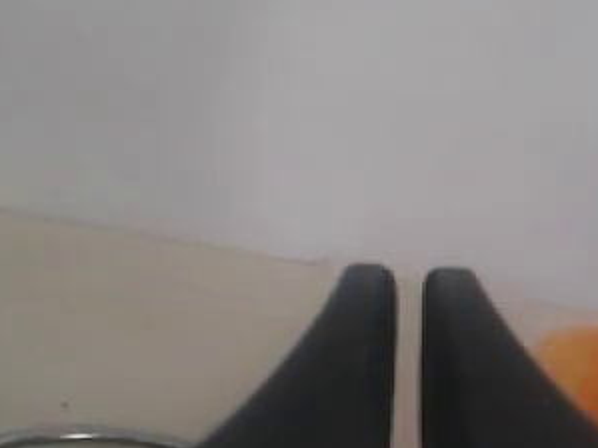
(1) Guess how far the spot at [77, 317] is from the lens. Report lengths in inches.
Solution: Approximately 24.0 in
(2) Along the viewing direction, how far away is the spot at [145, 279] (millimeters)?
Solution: Approximately 668 mm
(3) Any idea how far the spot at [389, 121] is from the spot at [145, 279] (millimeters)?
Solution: Approximately 196 mm
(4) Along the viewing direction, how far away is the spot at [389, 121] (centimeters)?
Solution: Approximately 69.7 cm
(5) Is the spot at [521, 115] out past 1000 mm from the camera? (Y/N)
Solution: N
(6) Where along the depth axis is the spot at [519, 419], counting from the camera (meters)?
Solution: Approximately 0.081 m
